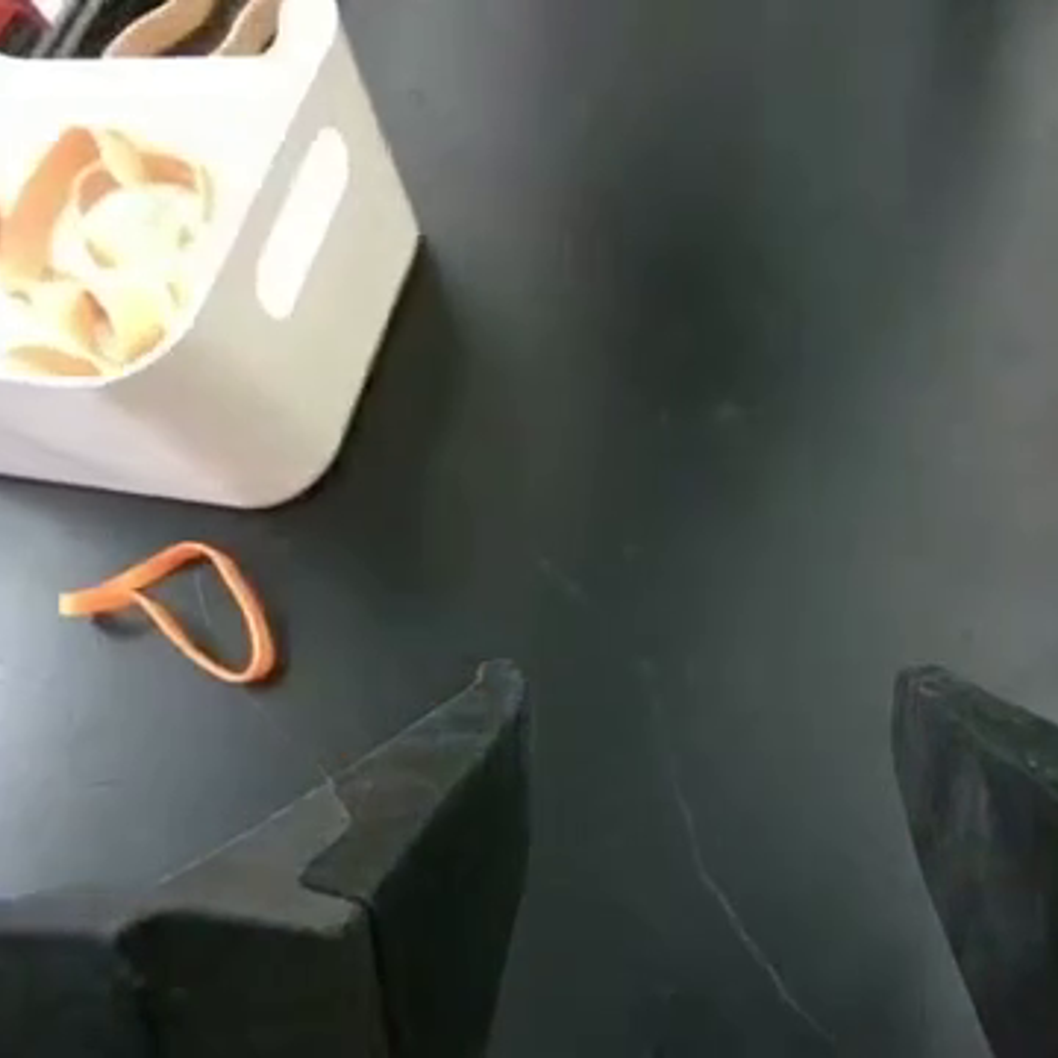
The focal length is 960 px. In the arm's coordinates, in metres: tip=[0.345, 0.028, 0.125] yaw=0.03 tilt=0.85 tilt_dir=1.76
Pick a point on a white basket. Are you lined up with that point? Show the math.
White basket: at (33, 265)
Where the gripper would land if lowered straight down: (777, 873)
Error right in the image ~ -0.246 m
Error up in the image ~ 0.208 m
Image right, in the arm's axes = (cos(yaw), sin(yaw)) = (cos(0.03), sin(0.03)) = (1.000, 0.030)
Image up, in the arm's axes = (-sin(yaw), cos(yaw)) = (-0.030, 1.000)
Move = error right * image right + error up * image up = -0.246 * (1.000, 0.030) + 0.208 * (-0.030, 1.000) = (-0.252, 0.201) m
New position = tip + move = (0.345, 0.028) + (-0.252, 0.201) = (0.093, 0.229) m
Length of the move = sqrt((-0.252)**2 + 0.201**2) = 0.322 m
Lined up (within 0.02 m)? 0.322 >= 0.02, so no
